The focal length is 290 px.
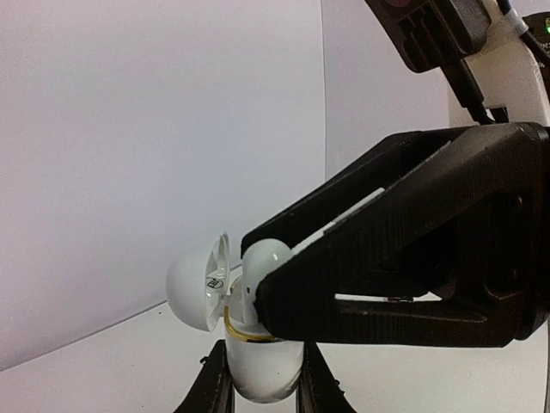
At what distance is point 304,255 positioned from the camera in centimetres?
6.1

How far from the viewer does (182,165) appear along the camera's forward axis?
1.869 feet

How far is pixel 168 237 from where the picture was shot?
57.9 cm

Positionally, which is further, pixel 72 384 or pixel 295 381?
pixel 72 384

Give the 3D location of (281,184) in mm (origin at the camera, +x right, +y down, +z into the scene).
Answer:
(40, -46, 804)

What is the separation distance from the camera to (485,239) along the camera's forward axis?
0.063 metres

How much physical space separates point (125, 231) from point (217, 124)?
0.964 feet

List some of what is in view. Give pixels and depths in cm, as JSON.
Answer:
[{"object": "white charging case", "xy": [258, 369], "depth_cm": 6.8}]

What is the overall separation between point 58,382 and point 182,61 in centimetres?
62.5

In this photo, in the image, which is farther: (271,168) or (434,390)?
(271,168)

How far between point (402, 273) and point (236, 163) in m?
0.594

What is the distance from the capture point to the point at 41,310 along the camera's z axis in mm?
396

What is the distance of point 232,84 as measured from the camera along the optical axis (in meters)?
0.609

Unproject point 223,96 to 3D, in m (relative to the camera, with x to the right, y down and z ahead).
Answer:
(-0.094, -0.225, 0.599)

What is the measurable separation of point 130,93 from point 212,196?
0.944ft

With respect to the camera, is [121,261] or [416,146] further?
[121,261]

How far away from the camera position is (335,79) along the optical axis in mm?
828

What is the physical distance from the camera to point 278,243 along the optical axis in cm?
8.1
